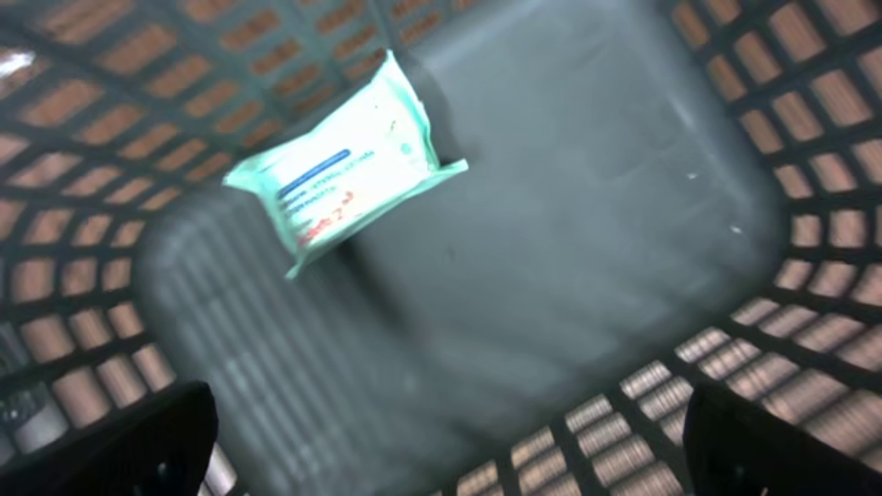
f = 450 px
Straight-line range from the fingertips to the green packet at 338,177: 17.8 cm.
